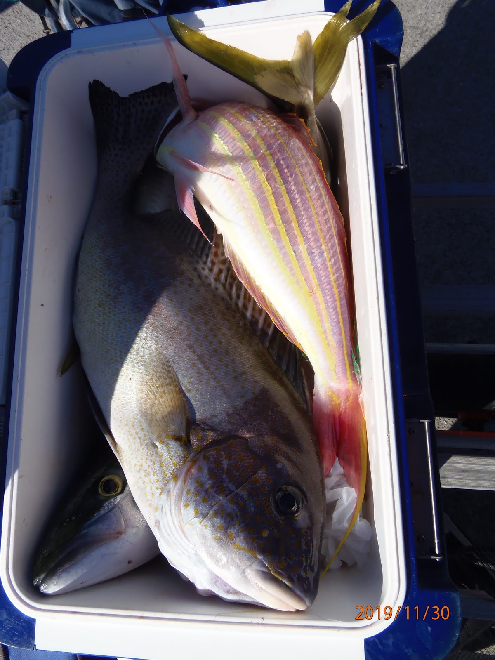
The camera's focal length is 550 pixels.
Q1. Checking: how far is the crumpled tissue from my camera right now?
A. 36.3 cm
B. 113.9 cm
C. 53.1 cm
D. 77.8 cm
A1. C.

